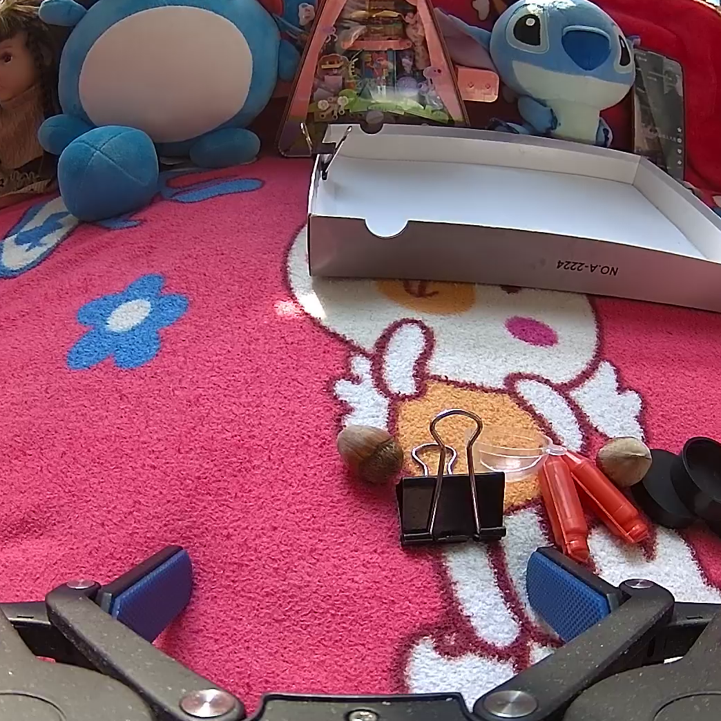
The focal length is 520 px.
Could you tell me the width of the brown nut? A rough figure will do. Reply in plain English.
I'd estimate 0.02 meters.

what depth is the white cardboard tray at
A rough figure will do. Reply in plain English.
Roughly 0.25 meters.

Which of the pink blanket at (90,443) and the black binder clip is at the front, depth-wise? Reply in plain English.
I'd say the black binder clip.

